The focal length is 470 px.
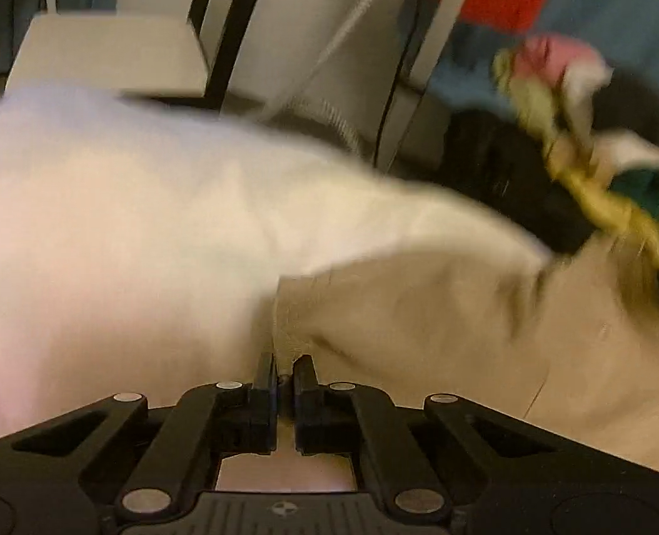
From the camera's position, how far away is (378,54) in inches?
44.37

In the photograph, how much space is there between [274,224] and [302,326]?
8.2cm

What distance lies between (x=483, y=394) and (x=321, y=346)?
0.079 m

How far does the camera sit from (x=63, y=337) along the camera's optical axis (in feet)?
0.607

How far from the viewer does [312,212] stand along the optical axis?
281 mm

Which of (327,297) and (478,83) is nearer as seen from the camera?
(327,297)

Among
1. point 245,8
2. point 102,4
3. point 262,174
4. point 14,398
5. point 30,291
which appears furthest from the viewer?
point 102,4

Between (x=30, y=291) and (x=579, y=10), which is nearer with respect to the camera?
(x=30, y=291)

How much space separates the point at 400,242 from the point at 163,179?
0.148m

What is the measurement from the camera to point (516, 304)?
0.826 feet

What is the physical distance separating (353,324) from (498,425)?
126mm

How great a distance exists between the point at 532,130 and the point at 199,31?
0.764m

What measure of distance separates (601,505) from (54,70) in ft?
2.881

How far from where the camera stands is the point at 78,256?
0.685ft

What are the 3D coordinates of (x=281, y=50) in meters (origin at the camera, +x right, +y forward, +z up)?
(-0.134, 1.266, 0.642)

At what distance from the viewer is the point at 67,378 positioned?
176mm

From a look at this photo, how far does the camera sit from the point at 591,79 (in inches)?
31.82

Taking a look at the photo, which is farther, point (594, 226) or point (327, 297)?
point (594, 226)

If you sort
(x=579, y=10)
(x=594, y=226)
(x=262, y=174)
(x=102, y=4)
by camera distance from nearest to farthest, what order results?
(x=262, y=174) → (x=594, y=226) → (x=579, y=10) → (x=102, y=4)

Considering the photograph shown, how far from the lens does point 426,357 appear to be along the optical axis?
208mm

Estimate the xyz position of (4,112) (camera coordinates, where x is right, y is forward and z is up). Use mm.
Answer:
(-231, 260, 111)

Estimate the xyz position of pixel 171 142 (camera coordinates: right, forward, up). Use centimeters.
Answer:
(-10.1, 28.0, 8.1)

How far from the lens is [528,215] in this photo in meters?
0.786
